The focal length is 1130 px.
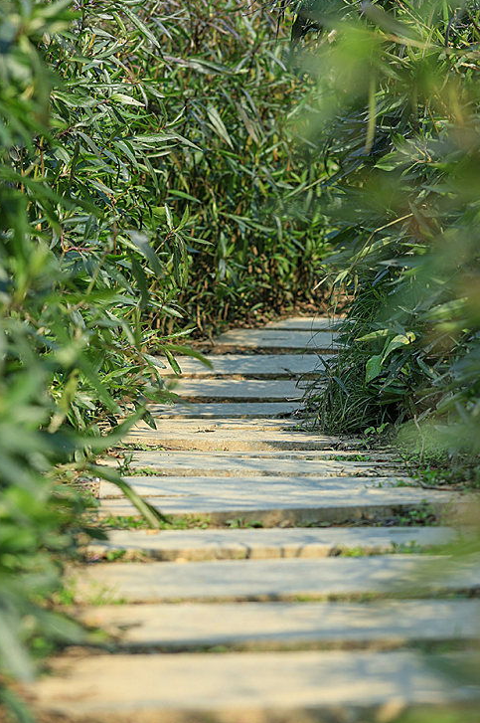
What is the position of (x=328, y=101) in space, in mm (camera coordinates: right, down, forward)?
(328, -961, 4198)

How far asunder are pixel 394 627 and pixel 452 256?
2.02ft

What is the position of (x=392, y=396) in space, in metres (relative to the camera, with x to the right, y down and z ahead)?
(0.47, 0.11, 3.49)

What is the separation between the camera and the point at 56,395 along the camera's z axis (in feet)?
8.80

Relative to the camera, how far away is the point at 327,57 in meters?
3.35

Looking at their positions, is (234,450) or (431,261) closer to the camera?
(431,261)

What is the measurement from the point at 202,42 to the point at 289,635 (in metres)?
3.98

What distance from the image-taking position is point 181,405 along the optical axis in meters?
4.20

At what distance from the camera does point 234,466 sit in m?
2.91

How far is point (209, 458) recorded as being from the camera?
3.10 meters

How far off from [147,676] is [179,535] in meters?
0.64

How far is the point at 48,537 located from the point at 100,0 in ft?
7.93

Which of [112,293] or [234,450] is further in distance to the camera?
[234,450]

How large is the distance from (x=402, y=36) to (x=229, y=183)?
313 centimetres

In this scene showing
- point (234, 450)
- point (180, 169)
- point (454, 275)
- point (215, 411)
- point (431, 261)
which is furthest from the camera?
point (180, 169)

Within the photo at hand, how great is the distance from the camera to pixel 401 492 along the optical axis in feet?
8.51

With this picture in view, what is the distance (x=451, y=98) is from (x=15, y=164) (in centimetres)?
111

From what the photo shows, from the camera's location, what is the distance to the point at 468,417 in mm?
2189

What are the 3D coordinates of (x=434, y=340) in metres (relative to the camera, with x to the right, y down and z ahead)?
(0.52, -0.06, 2.99)

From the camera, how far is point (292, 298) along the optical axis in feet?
20.5

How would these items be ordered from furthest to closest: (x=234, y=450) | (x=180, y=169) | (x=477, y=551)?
(x=180, y=169) → (x=234, y=450) → (x=477, y=551)

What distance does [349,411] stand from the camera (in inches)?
142

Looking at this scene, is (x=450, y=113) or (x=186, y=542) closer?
(x=186, y=542)
